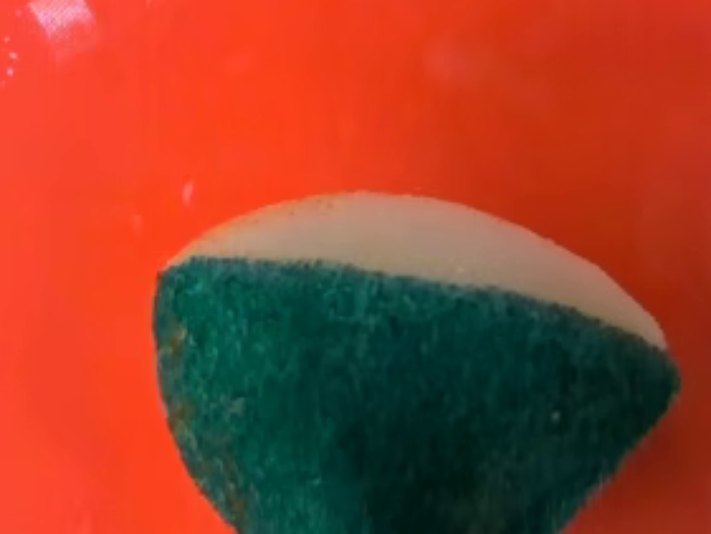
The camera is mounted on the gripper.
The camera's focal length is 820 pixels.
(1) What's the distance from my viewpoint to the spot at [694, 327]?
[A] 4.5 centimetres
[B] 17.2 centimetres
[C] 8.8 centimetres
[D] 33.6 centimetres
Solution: [B]
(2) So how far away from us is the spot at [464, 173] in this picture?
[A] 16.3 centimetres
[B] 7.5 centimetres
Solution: [A]
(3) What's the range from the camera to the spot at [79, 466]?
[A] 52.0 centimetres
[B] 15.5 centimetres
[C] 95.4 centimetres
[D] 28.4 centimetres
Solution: [B]
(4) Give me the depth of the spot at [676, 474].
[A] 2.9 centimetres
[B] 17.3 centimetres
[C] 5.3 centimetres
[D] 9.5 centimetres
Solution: [B]
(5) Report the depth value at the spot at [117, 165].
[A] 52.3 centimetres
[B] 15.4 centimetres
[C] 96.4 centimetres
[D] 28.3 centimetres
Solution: [B]
